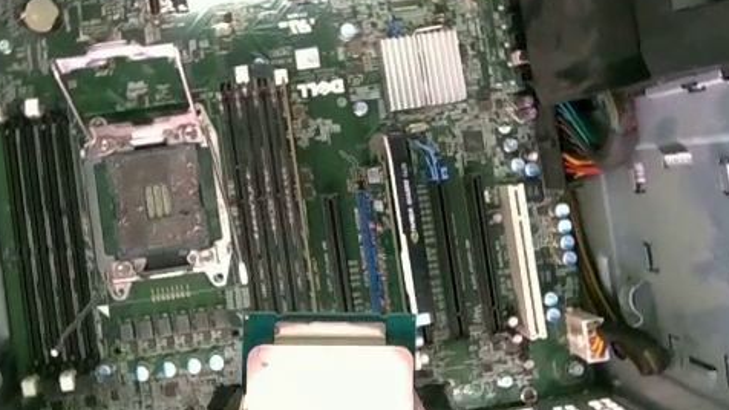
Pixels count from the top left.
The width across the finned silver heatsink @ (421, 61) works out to 0.043 m.
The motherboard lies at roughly 0.341 m from the camera.
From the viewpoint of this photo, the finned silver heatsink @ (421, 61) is 0.342 m away.
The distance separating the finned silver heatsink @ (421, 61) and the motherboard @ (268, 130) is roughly 0.094 m.
